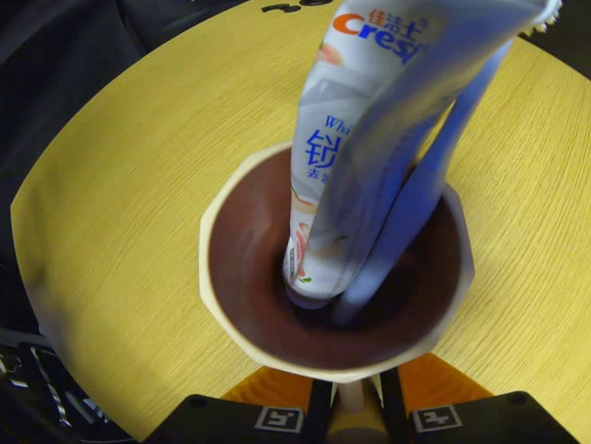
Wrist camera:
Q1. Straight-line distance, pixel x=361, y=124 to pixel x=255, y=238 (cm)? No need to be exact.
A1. 6

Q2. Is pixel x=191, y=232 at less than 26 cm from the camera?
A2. yes

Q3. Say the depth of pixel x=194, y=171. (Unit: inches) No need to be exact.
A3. 9

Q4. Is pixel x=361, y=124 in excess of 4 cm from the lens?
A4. yes

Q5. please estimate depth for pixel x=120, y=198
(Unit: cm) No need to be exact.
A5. 23

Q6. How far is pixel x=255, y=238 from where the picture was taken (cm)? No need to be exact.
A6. 11

